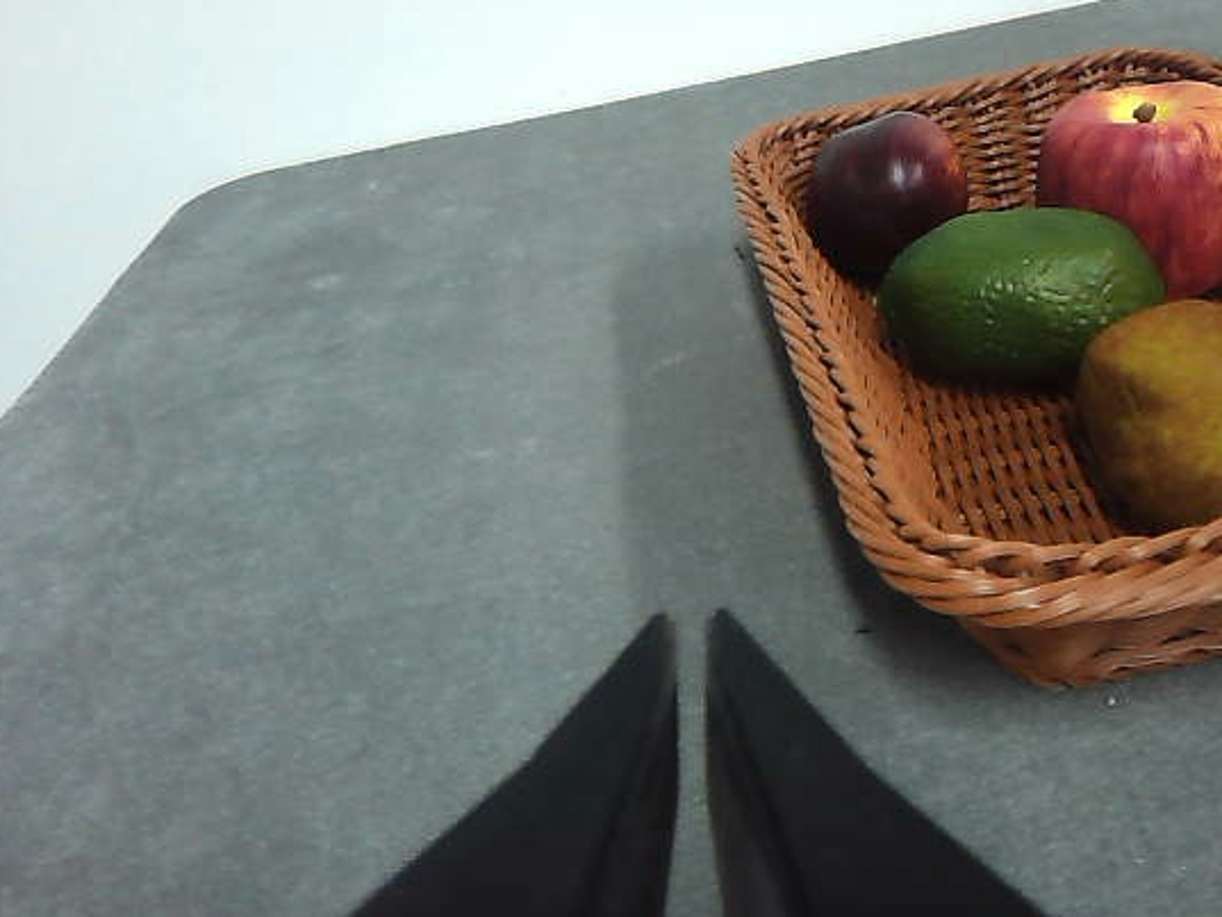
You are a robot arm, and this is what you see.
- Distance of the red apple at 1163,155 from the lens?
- 32.6 cm.
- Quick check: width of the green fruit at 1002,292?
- 5.5 cm.
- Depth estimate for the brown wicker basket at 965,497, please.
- 29.8 cm.
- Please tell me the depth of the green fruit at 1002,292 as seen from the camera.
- 30.9 cm.
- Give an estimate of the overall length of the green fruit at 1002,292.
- 8.5 cm.
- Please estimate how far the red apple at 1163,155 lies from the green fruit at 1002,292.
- 7.3 cm.
